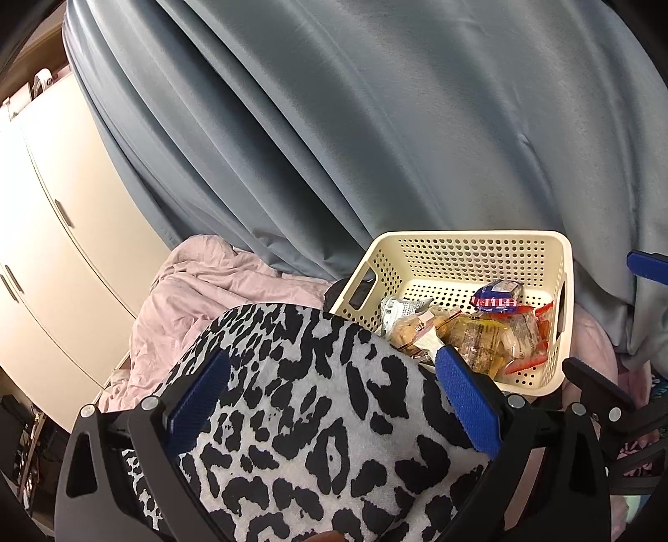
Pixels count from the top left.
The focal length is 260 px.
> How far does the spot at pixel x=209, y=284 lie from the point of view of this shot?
819 mm
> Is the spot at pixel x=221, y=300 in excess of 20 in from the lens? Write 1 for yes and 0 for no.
1
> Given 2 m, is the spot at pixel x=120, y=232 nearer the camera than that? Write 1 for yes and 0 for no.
1
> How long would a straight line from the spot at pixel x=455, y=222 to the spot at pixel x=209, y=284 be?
776 mm
